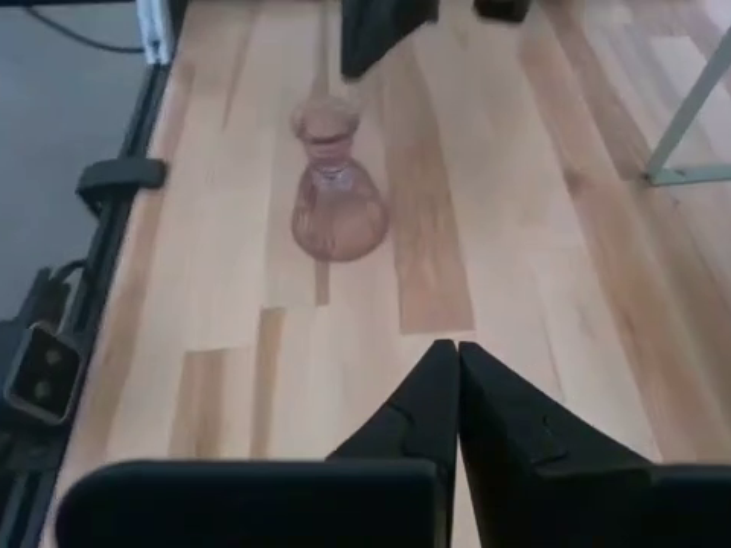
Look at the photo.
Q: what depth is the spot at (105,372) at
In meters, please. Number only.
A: 0.306
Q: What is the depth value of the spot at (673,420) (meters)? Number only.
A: 0.262
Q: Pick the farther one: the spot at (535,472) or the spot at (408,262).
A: spot at (408,262)
